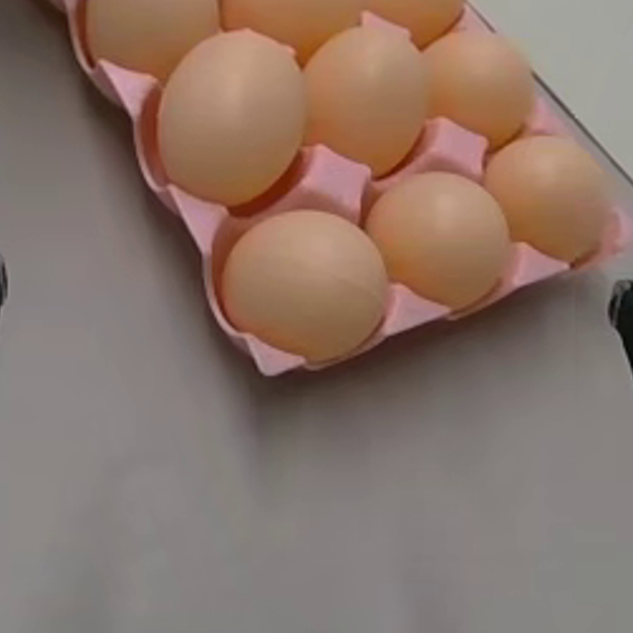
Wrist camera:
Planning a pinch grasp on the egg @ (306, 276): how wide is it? 4.3 centimetres
